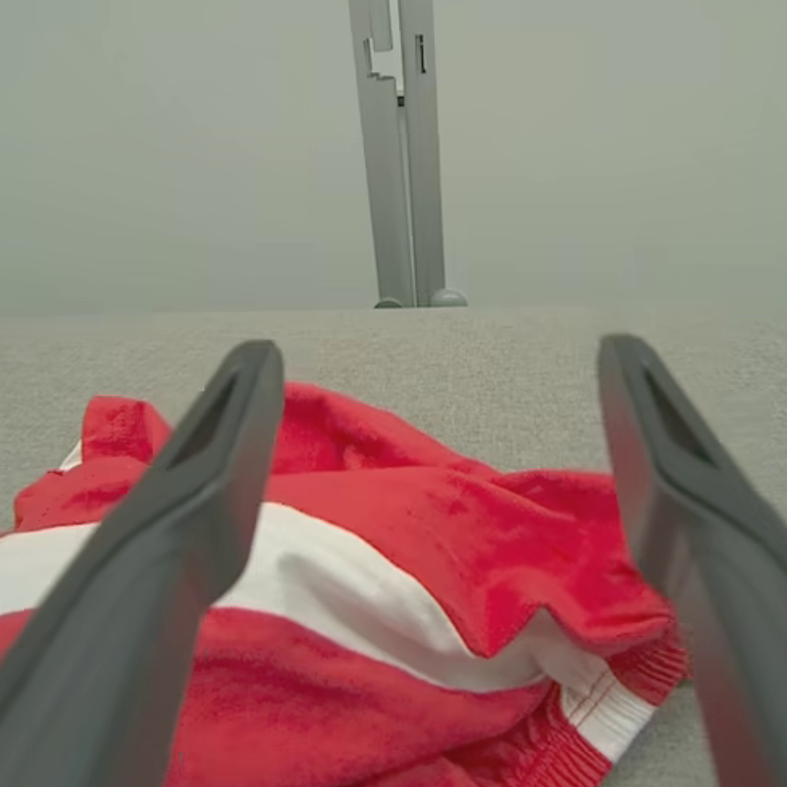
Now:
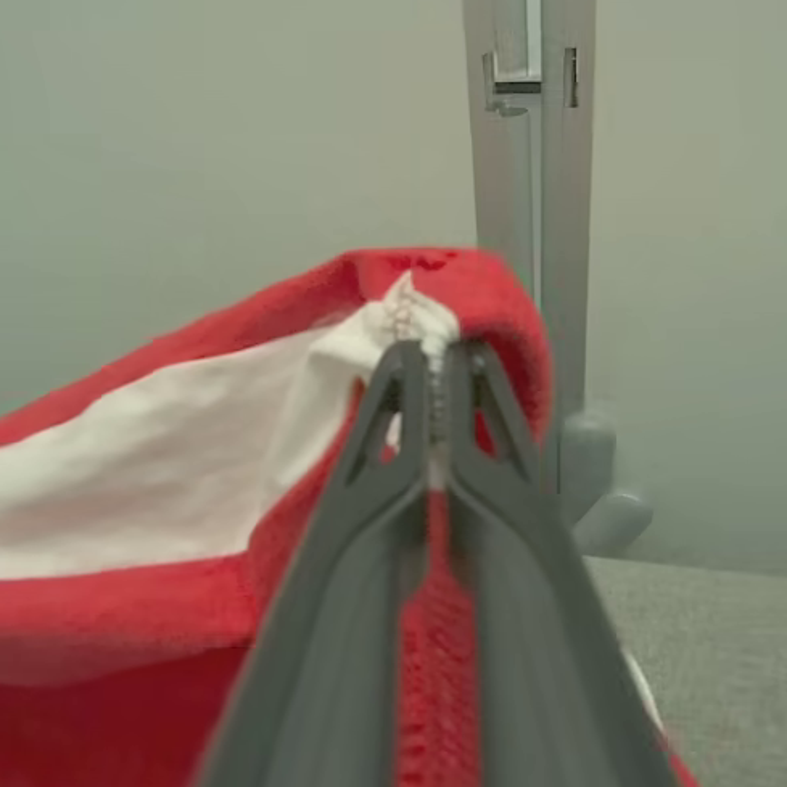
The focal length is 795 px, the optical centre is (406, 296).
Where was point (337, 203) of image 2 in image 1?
[269, 144]
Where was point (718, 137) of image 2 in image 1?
[508, 88]
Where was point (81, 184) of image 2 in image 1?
[75, 141]
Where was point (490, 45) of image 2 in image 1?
[367, 34]
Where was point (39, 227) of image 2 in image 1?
[39, 177]
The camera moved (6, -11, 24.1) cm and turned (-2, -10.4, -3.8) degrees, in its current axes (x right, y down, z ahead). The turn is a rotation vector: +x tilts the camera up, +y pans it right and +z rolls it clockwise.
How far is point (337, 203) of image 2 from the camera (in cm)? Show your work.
Match in image 1: (269, 144)
Lens distortion: small
Without the rotation = (269, 144) rotated by (2, 10.4, 3.8) degrees = (425, 113)
Disparity in y = 113 - 203 = -90 px
Pixels from centre = 113 - 296 = -183 px
Depth = (focal length × move down - pixels from centre × move ahead) / disparity = (795 × (-11) - (-183) × 24.1) / (-90) = (-8745 - (-4410.3)) / (-90) = -4334.7 / (-90) = 48.2 cm
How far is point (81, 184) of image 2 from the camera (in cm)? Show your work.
Match in image 1: (75, 141)
Lens distortion: small
Without the rotation = (75, 141) rotated by (2, 10.4, 3.8) degrees = (243, 105)
Disparity in x = 243 - 81 = 162 px
Pixels from centre = 243 - 406 = -163 px
Depth = (focal length × move right - pixels from centre × move ahead) / disparity = (795 × 6 - (-163) × 24.1) / 162 = (4770 - (-3928.3)) / 162 = 8698.3 / 162 = 53.7 cm
